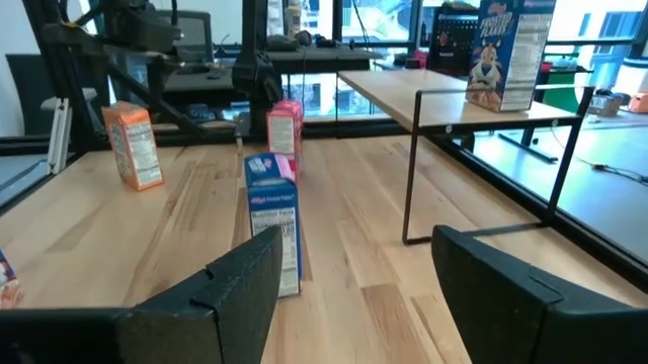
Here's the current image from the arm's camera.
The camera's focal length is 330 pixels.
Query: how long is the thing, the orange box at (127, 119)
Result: 13.4 cm
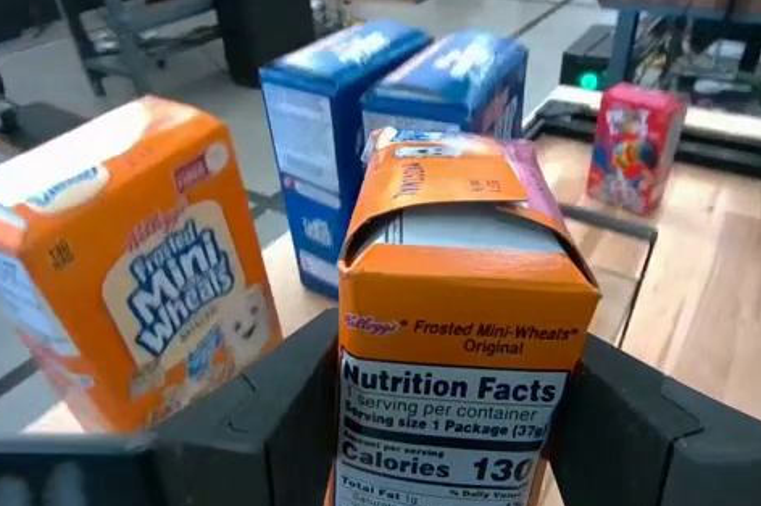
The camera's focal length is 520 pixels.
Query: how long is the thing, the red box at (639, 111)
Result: 12.7 cm
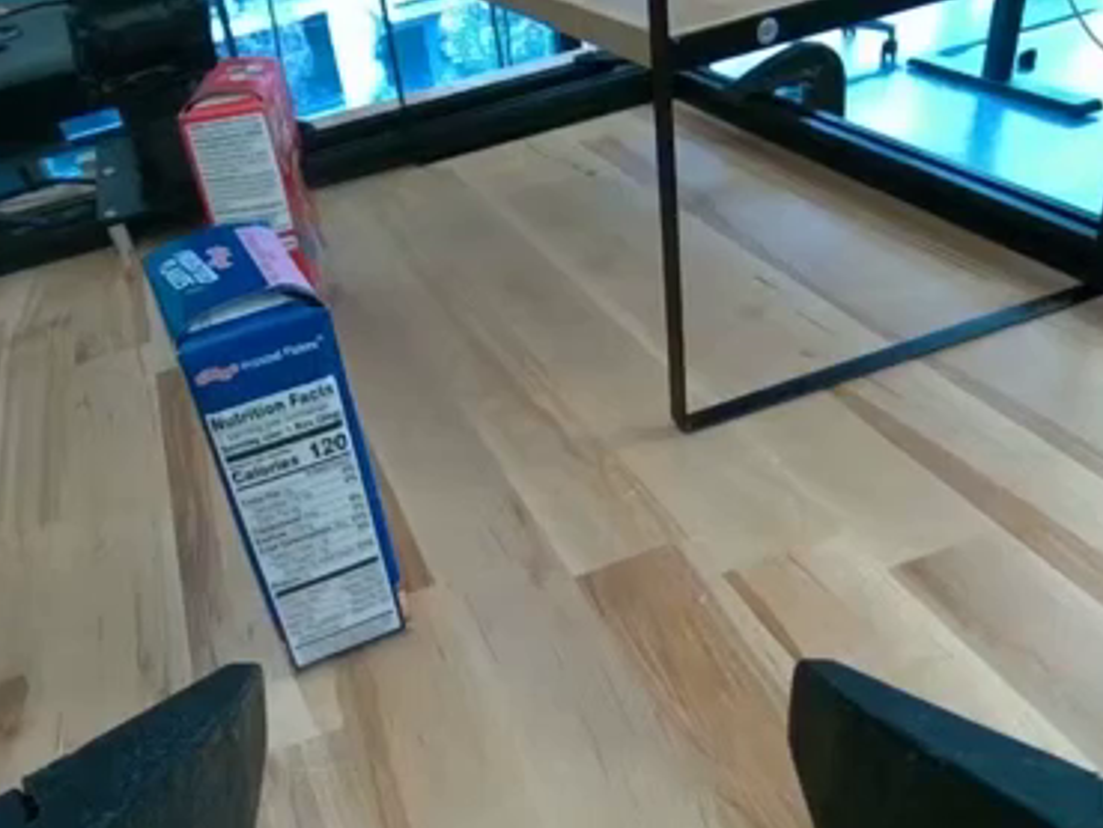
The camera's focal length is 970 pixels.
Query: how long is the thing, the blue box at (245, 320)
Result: 13.5 cm
